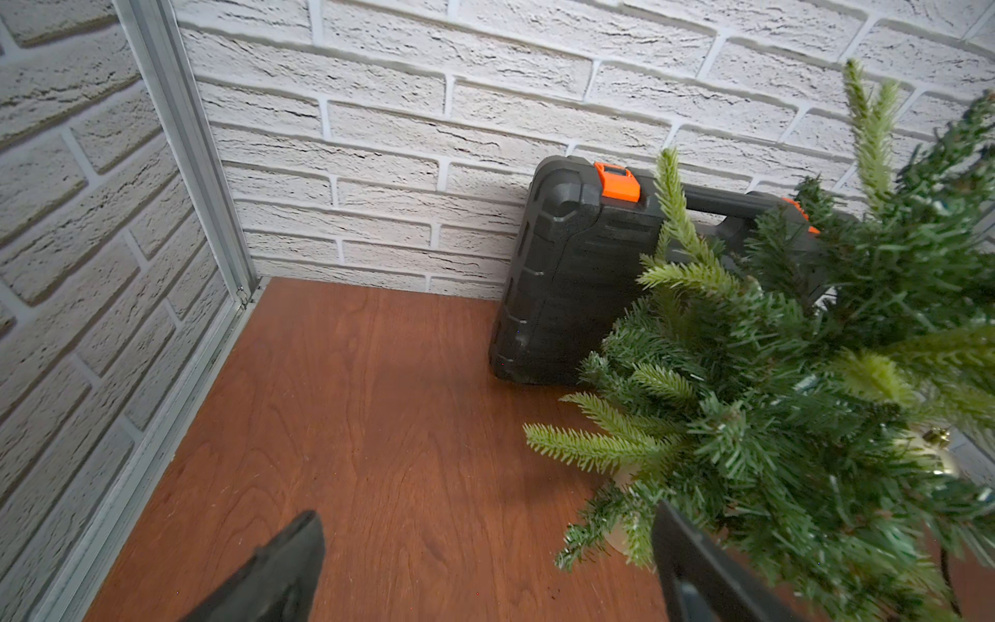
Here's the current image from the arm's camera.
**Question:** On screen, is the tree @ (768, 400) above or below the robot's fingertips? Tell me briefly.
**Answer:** The tree @ (768, 400) appears above the robot's fingertips in the 2D image.

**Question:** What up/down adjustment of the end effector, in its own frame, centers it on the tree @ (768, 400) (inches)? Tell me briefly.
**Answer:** The gripper should go 2.3 in down.

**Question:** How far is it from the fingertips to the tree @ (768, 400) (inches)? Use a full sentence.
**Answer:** The gap between the jaw tips and the tree @ (768, 400) is about 8.8 in.

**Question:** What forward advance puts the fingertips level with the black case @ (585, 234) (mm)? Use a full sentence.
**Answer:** The axial distance from the jaws to the black case @ (585, 234) is 262 mm.

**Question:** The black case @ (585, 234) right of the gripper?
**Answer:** yes

